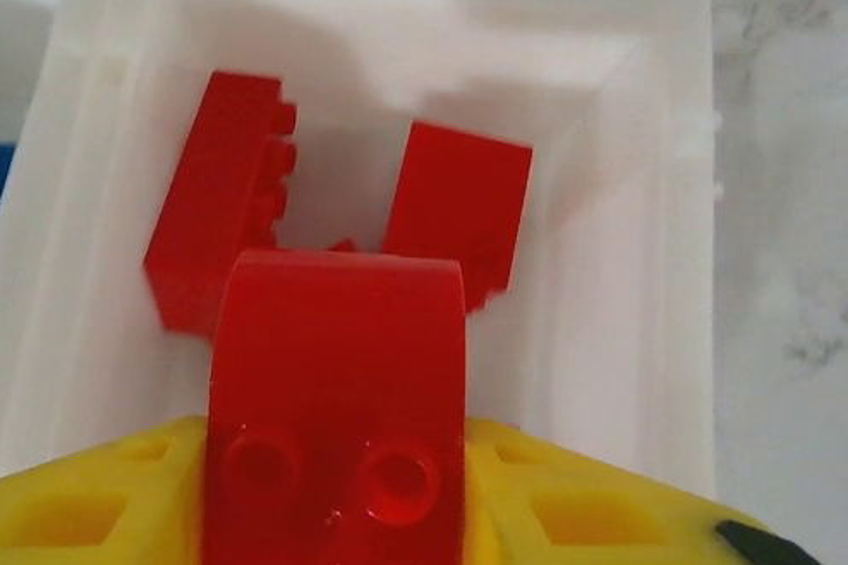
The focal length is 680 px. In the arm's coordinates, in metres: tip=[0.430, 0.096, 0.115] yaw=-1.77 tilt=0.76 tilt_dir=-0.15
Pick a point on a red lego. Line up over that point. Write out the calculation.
Red lego: at (337, 378)
Where the gripper would land: (331, 455)
Offset right in the image ≈ 0.001 m
Offset up in the image ≈ 0.009 m
Image right, in the arm's axes = (cos(yaw), sin(yaw)) = (cos(-1.77), sin(-1.77)) = (-0.198, -0.980)
Image up, in the arm's axes = (-sin(yaw), cos(yaw)) = (0.980, -0.198)
Move = offset right × image right + offset up × image up = 0.001 × (-0.198, -0.980) + 0.009 × (0.980, -0.198) = (0.009, -0.003) m
Target = tip + move = (0.430, 0.096) + (0.009, -0.003) = (0.439, 0.093) m
Length of the move = √(0.009² + (-0.003)²) = 0.009 m
Lined up to begin with (within 0.02 m)? 0.009 < 0.02, so yes
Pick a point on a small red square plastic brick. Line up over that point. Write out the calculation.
Small red square plastic brick: at (462, 181)
Where the gripper would land: (331, 455)
Offset right in the image ≈ 0.029 m
Offset up in the image ≈ 0.063 m
Image right, in the arm's axes = (cos(yaw), sin(yaw)) = (cos(-1.77), sin(-1.77)) = (-0.198, -0.980)
Image up, in the arm's axes = (-sin(yaw), cos(yaw)) = (0.980, -0.198)
Move = offset right × image right + offset up × image up = 0.029 × (-0.198, -0.980) + 0.063 × (0.980, -0.198) = (0.056, -0.041) m
Target = tip + move = (0.430, 0.096) + (0.056, -0.041) = (0.486, 0.055) m
Length of the move = √(0.056² + (-0.041)²) = 0.069 m
Lined up to begin with (within 0.02 m)? 0.069 ≥ 0.02, so no
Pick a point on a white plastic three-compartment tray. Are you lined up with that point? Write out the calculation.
White plastic three-compartment tray: at (100, 24)
Where the gripper would land: (331, 455)
Offset right in the image ≈ -0.048 m
Offset up in the image ≈ 0.080 m
Image right, in the arm's axes = (cos(yaw), sin(yaw)) = (cos(-1.77), sin(-1.77)) = (-0.198, -0.980)
Image up, in the arm's axes = (-sin(yaw), cos(yaw)) = (0.980, -0.198)
Move = offset right × image right + offset up × image up = -0.048 × (-0.198, -0.980) + 0.080 × (0.980, -0.198) = (0.088, 0.031) m
Target = tip + move = (0.430, 0.096) + (0.088, 0.031) = (0.518, 0.127) m
Length of the move = √(0.088² + 0.031²) = 0.093 m
Lined up (within 0.02 m)? 0.093 ≥ 0.02, so no
